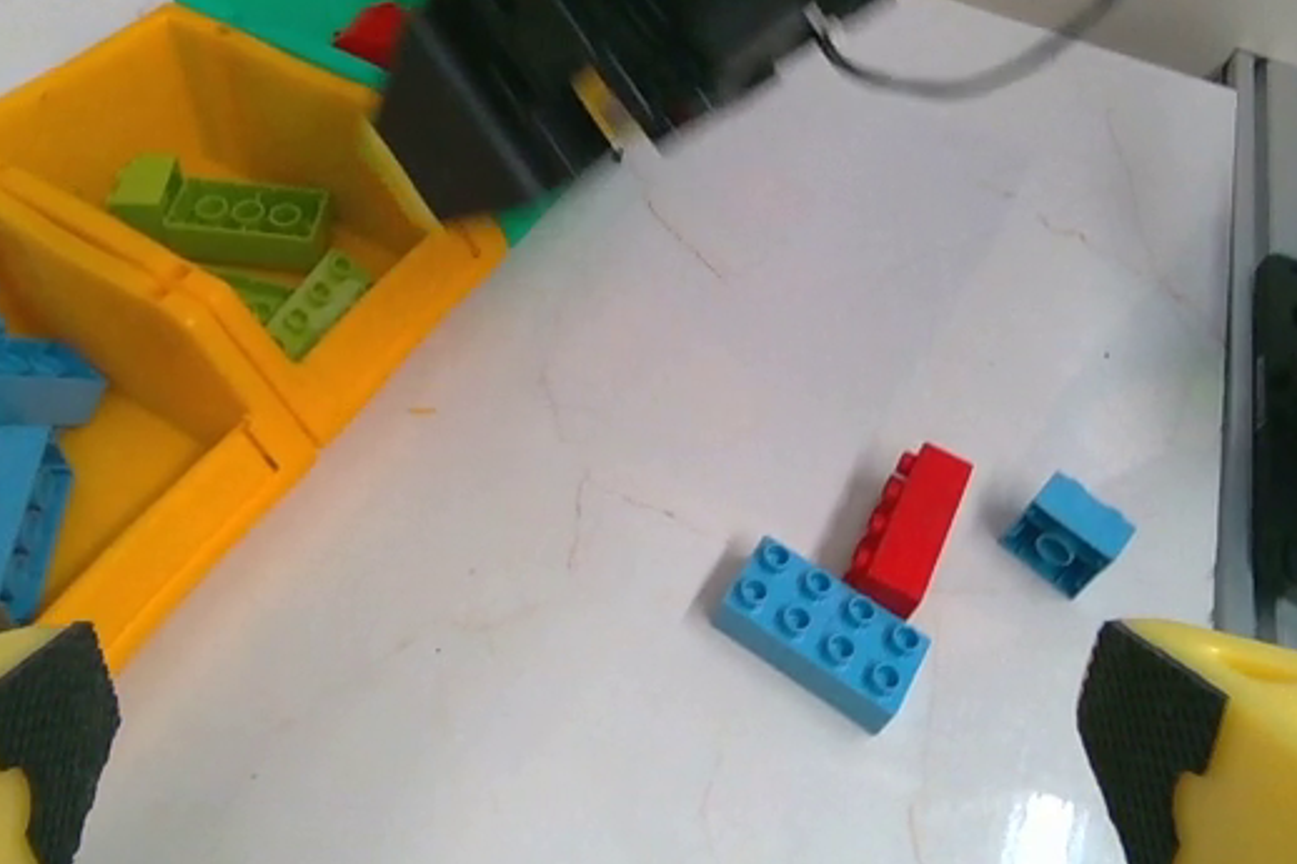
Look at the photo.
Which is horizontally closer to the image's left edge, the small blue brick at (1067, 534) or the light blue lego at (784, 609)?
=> the light blue lego
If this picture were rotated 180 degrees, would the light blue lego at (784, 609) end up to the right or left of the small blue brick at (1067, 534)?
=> right
